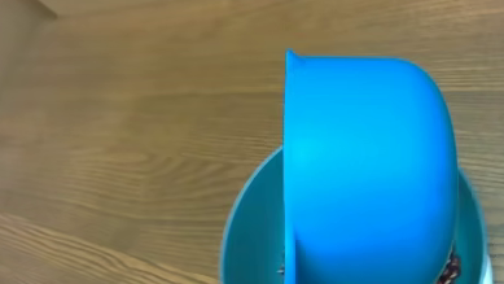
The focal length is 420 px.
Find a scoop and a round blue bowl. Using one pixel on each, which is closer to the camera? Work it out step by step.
Scoop: pixel (371, 165), depth ≈ 10.5 cm
Round blue bowl: pixel (252, 240), depth ≈ 30.4 cm
Depths: 10.5 < 30.4
Closer to the camera: scoop
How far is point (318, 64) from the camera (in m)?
0.122
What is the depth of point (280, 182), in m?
0.309
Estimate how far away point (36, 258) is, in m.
0.543
